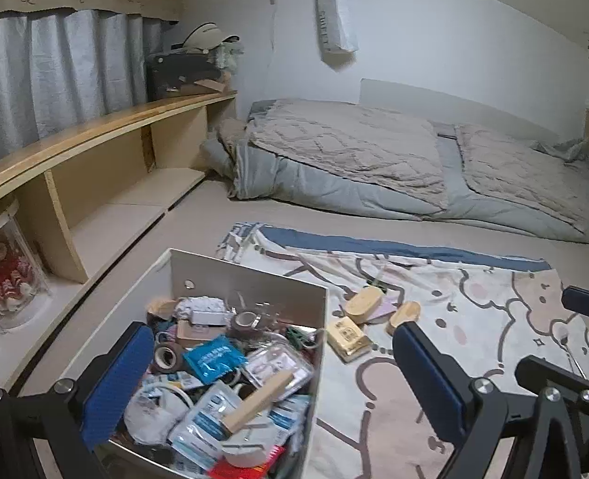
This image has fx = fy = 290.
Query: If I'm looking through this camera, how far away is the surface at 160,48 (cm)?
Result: 99.3 cm
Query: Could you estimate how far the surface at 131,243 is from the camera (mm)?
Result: 654 mm
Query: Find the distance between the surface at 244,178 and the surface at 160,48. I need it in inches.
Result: 32.7 in
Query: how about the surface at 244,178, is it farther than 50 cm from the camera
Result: Yes
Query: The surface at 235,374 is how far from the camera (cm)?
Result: 32.5 cm
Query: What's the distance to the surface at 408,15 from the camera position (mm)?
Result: 896 mm
